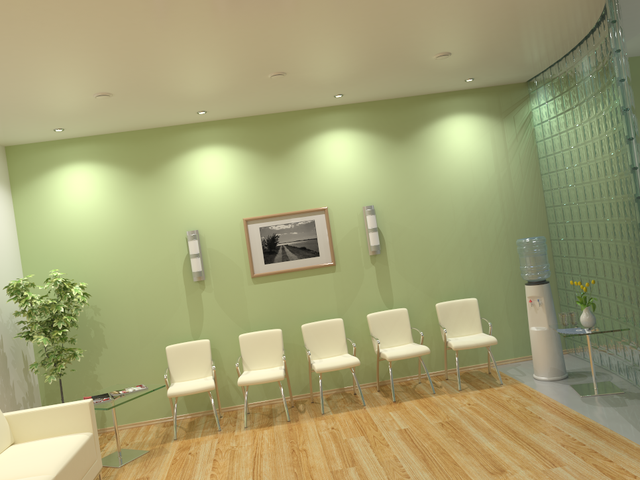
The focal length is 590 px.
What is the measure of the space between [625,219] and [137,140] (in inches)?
201

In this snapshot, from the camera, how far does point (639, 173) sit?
396cm

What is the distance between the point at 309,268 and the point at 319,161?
126 cm

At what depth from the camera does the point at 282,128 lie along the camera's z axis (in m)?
6.87

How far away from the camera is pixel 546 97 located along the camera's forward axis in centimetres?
675

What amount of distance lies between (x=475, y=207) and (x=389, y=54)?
2611 millimetres

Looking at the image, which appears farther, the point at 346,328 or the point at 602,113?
the point at 346,328

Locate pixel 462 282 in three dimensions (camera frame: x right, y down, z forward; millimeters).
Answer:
(1708, 513, 7084)

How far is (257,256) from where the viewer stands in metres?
6.83

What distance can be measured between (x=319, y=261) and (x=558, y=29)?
344 centimetres

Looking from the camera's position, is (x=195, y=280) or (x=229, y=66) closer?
(x=229, y=66)

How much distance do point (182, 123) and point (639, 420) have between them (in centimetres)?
537

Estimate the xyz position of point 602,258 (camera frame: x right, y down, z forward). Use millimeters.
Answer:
(2866, 191, 5988)

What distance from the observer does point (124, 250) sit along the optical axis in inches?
263

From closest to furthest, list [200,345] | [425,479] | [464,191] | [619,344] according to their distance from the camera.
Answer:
[425,479]
[619,344]
[200,345]
[464,191]

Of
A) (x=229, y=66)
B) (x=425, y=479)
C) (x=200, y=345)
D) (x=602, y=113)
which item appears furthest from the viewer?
(x=200, y=345)

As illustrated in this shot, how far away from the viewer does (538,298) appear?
246 inches

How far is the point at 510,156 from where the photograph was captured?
23.5 ft

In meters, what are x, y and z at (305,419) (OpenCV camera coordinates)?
(-0.15, 1.85, 6.08)

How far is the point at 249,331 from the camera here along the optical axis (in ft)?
22.4

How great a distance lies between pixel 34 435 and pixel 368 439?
2852mm

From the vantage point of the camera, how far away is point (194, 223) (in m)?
6.76
